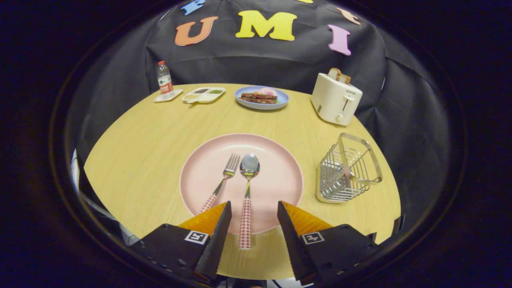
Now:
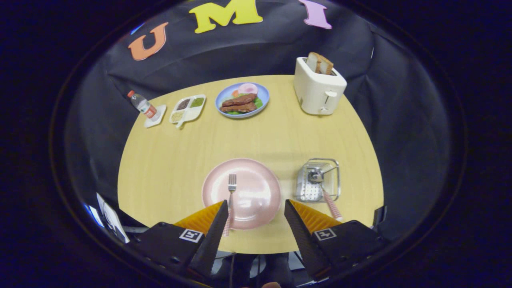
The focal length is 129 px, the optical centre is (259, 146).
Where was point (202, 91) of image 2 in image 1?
[223, 86]
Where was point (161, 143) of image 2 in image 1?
[162, 115]
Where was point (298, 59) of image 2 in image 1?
[320, 73]
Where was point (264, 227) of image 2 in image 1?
[265, 238]
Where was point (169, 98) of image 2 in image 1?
[187, 87]
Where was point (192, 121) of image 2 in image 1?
[205, 104]
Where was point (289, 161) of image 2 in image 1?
[308, 155]
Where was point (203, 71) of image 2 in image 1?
[229, 73]
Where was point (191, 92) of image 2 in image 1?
[211, 85]
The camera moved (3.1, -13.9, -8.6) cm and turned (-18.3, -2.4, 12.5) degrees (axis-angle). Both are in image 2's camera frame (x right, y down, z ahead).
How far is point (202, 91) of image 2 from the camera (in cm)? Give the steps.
Match in image 1: (223, 86)
Lens distortion: too large to triangulate
Estimated depth: about 52.6 cm
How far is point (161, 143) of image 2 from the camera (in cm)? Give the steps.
Match in image 1: (162, 115)
Lens distortion: too large to triangulate
Estimated depth: about 39.6 cm
